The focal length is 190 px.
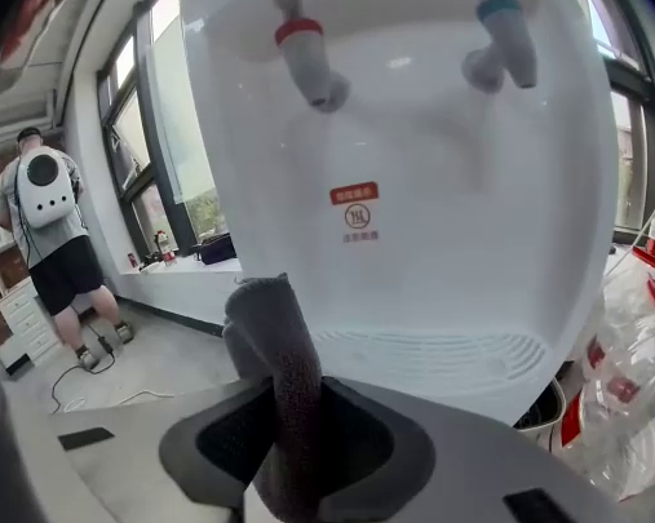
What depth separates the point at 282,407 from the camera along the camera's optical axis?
0.259ft

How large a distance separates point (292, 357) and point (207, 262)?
92.9 centimetres

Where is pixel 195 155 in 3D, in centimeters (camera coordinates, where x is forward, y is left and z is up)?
(95.5, 75.7, 65.9)

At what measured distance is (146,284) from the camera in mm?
1075

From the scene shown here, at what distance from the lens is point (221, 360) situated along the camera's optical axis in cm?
75.0

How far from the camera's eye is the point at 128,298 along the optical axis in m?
1.451

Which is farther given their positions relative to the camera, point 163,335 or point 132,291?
point 132,291

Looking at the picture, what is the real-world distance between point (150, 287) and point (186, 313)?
1.450 ft

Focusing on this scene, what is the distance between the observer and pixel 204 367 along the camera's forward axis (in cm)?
71.5

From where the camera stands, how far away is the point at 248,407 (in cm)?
6.4

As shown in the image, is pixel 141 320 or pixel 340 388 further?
pixel 141 320

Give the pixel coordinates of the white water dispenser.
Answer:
(402, 193)

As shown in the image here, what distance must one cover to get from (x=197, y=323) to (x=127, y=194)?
161.1 cm

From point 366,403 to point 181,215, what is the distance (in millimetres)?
1520

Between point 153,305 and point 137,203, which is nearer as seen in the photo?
point 153,305

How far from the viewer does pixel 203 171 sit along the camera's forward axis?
38.73 inches

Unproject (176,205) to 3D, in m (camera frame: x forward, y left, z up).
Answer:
(1.092, 1.009, 0.409)

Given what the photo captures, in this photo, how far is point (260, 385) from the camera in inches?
3.14
